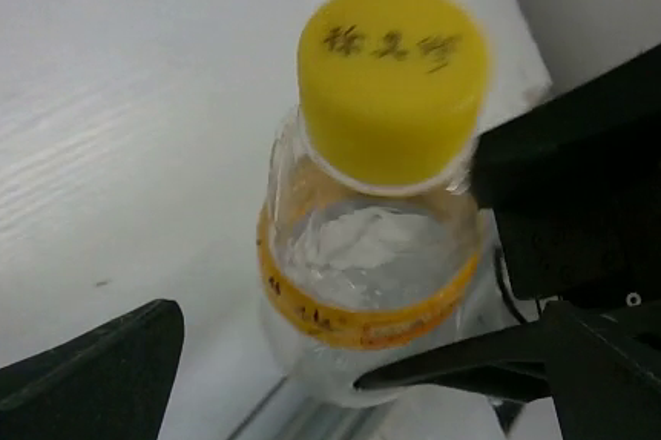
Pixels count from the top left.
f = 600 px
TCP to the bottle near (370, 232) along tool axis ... 25 millimetres
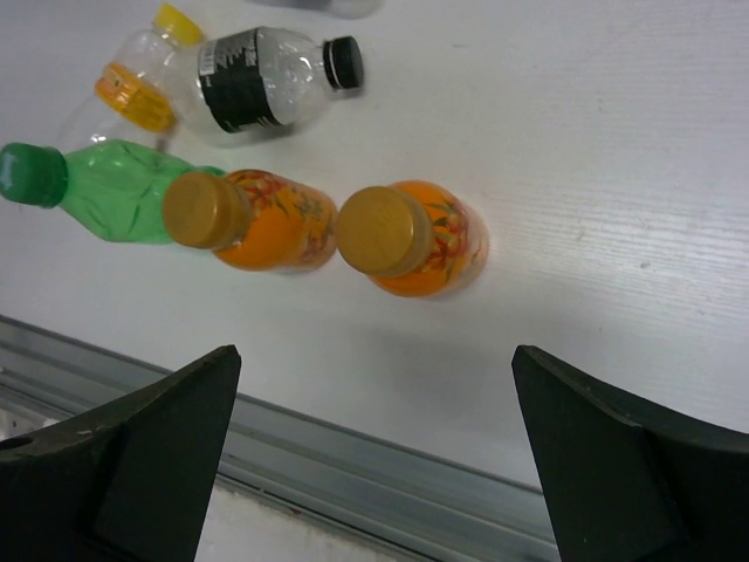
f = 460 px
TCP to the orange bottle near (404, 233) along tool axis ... 62 millimetres
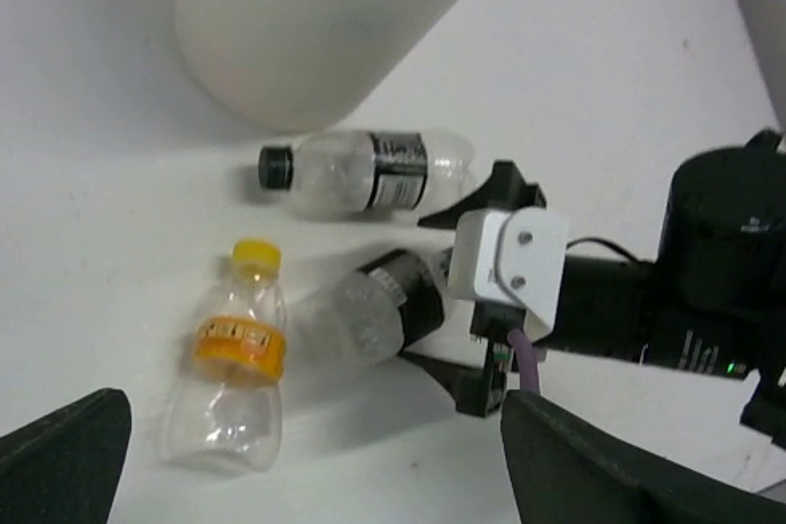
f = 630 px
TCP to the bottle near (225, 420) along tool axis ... 119 millimetres
